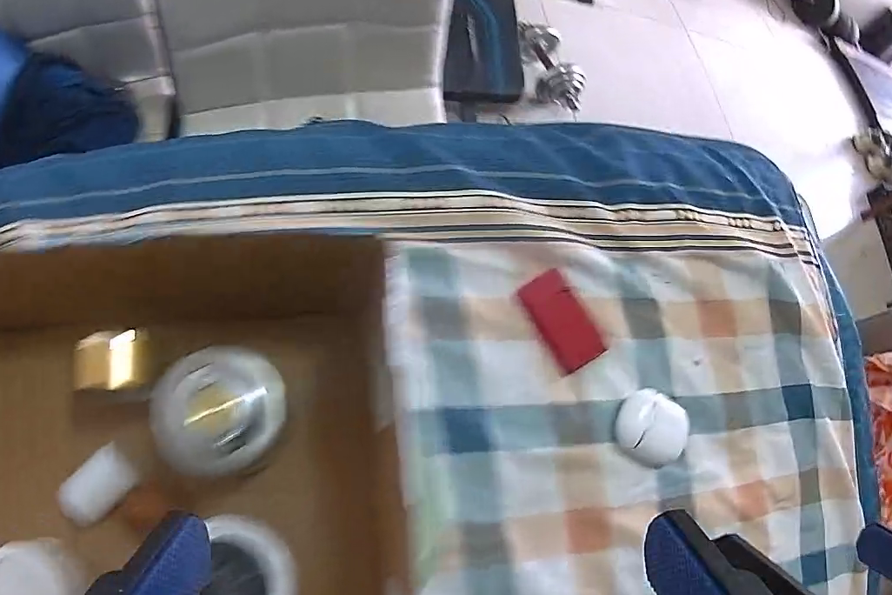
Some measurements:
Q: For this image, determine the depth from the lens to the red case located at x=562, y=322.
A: 35.1 cm
